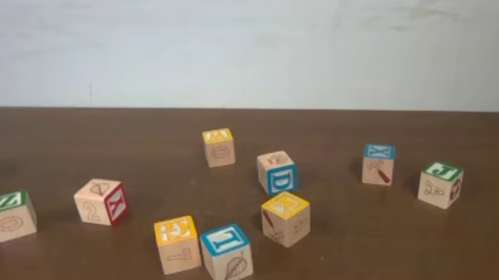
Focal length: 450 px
the yellow-faced cube near (174, 230) span across	3.0 cm
lens-to-yellow-faced cube near (174, 230) distance	34.7 cm
